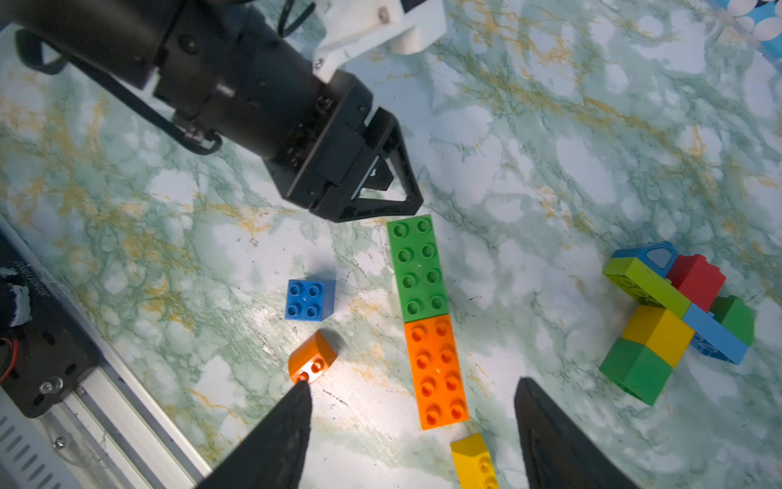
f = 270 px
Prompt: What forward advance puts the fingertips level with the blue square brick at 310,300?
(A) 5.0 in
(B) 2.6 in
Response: (A)

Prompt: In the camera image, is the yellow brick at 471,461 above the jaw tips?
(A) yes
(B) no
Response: (B)

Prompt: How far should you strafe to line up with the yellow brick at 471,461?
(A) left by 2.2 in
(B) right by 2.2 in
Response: (B)

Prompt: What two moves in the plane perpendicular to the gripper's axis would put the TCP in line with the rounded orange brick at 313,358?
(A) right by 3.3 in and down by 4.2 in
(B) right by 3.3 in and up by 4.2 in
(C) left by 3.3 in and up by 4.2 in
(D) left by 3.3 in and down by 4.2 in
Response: (D)

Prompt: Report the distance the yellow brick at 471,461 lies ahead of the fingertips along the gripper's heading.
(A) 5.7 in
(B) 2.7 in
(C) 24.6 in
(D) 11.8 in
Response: (B)

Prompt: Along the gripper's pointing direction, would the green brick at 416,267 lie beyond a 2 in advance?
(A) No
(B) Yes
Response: (B)

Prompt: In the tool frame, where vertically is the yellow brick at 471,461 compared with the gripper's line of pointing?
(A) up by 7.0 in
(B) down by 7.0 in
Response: (B)

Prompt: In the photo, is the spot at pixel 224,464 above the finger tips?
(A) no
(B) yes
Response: (A)

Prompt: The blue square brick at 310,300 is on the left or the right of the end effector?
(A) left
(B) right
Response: (A)

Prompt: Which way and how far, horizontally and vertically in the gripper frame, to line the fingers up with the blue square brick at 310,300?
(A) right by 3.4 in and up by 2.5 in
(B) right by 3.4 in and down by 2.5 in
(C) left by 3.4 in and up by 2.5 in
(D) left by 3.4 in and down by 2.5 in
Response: (D)

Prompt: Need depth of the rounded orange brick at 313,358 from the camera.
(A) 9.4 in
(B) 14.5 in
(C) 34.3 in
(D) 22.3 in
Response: (A)

